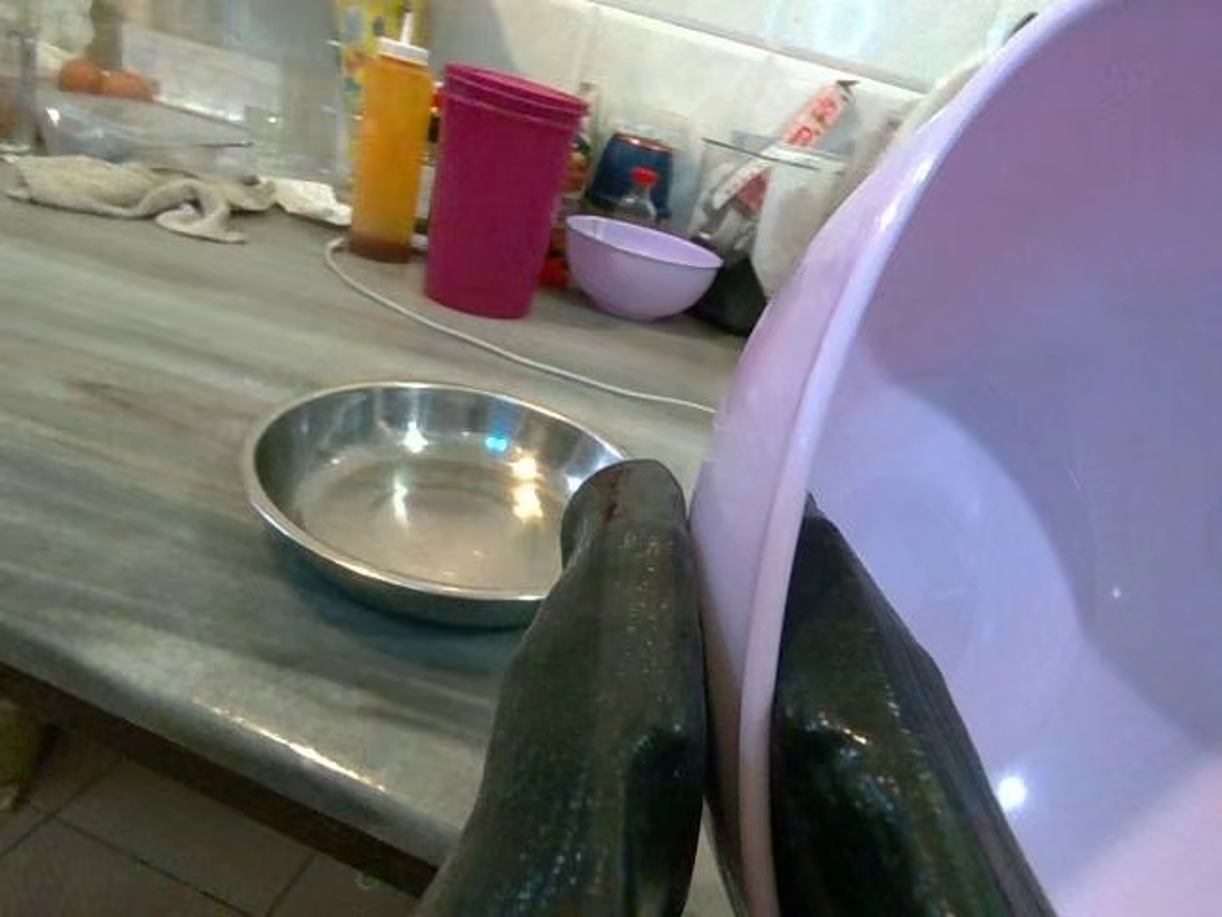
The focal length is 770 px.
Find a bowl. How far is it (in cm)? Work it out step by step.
Location: (638, 272)
Edges: (567, 255), (708, 290)
Span in pixels = √((708 - 567)² + (290 - 255)²) = 145 px
True span ≈ 12.6 cm
Depth = focal length × true span / span in pixels = 770 × 12.6 / 145 = 66.9 cm
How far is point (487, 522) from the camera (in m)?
0.322
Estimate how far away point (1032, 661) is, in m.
0.138
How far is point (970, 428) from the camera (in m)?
0.129
